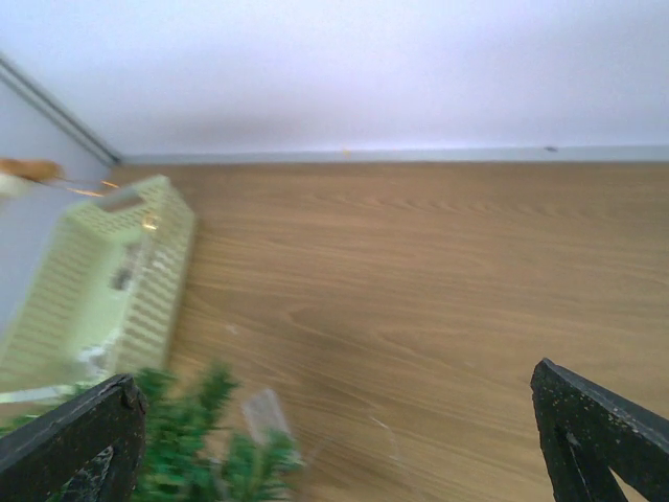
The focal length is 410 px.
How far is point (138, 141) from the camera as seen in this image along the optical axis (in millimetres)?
782

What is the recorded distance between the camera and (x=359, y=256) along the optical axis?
1.573ft

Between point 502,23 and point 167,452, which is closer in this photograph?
point 167,452

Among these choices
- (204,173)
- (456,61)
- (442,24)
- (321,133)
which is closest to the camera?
(442,24)

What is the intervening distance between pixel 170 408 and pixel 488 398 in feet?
0.842

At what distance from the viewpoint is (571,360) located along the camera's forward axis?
0.343 metres

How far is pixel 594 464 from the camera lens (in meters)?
0.079

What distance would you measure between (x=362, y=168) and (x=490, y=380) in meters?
0.312

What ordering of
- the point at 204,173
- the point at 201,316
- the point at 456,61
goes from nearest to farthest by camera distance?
the point at 456,61, the point at 201,316, the point at 204,173

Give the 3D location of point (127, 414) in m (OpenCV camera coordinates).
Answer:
(-0.044, 0.034, 0.086)

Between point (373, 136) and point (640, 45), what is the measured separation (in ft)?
0.984

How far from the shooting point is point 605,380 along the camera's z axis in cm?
32.7

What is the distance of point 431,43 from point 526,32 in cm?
8.8

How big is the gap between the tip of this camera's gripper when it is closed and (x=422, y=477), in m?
0.299

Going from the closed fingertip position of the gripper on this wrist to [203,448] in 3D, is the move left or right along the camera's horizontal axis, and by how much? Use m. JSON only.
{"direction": "left", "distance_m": 0.083}

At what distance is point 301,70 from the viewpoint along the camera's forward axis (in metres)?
0.496

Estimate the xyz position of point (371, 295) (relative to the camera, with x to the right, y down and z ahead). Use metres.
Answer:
(0.039, 0.047, 0.447)

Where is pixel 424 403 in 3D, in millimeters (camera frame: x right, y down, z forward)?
(81, 137, 370)

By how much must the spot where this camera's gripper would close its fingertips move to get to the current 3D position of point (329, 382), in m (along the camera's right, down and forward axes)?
(-0.007, 0.099, 0.319)

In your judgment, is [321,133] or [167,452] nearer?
[167,452]

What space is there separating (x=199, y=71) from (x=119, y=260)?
0.314 metres

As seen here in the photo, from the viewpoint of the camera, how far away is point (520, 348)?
0.363 m

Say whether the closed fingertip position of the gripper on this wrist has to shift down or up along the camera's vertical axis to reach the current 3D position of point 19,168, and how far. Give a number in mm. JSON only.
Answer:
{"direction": "up", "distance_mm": 93}

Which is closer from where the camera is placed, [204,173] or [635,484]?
[635,484]

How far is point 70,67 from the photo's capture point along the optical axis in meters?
0.638

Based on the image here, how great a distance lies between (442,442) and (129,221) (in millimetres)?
553

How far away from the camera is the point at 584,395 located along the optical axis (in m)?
0.075
